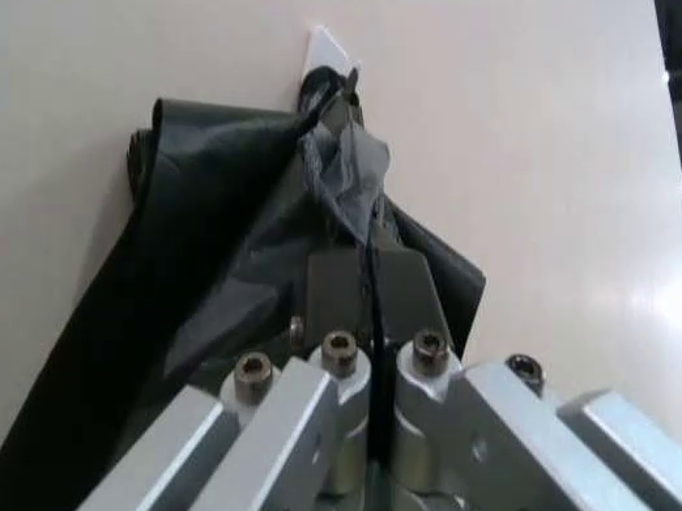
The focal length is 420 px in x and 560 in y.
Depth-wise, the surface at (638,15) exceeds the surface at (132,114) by 36 inches.
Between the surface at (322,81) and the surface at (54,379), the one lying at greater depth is the surface at (322,81).
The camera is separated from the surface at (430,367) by 4 inches.
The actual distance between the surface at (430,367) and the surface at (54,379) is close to 7 inches.
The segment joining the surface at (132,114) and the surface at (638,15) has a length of 54 inches.
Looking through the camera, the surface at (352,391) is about 4 inches away.
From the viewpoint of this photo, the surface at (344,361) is 4 inches away.
